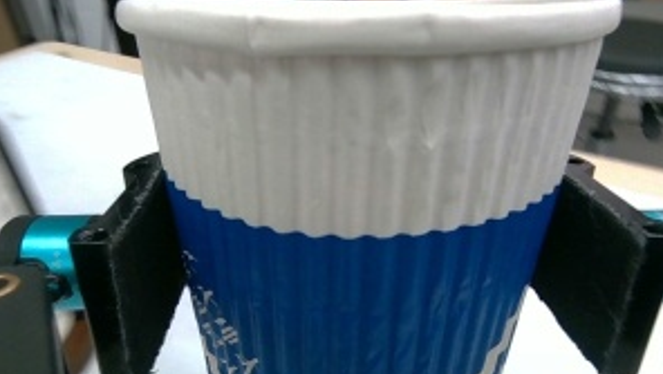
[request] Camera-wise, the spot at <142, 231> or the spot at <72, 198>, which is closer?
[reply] The spot at <142, 231> is closer.
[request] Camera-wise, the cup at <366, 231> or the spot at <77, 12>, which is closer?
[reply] The cup at <366, 231> is closer.
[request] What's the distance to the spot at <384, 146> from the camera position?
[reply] It's about 5.9 cm away.
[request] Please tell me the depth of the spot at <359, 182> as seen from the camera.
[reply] Somewhere near 6.1 cm.
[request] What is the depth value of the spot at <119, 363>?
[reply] About 7.6 cm.
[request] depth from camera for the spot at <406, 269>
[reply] It's about 6.7 cm away.
